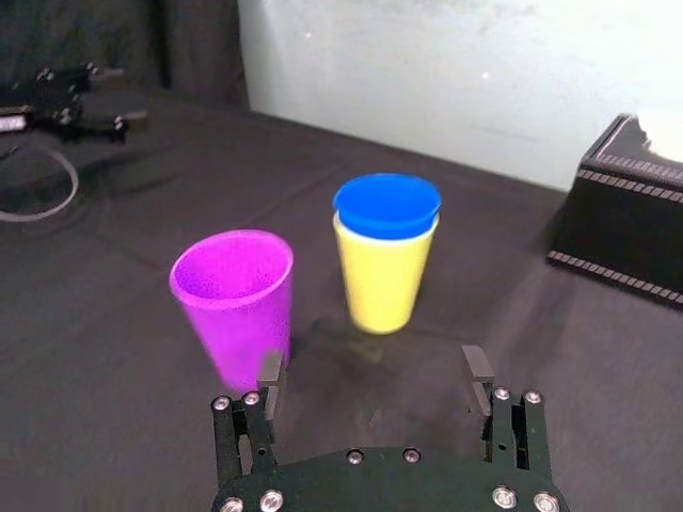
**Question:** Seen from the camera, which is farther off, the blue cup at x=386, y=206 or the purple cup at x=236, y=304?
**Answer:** The blue cup

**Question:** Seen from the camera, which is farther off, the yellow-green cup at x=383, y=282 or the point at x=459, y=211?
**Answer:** The point at x=459, y=211

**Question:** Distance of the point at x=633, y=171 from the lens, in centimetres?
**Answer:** 28.2 centimetres

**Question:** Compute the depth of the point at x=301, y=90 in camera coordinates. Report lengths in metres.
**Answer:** 0.971 metres

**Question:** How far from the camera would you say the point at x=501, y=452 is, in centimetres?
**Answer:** 13.9 centimetres

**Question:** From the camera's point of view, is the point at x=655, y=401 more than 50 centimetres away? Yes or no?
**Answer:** No

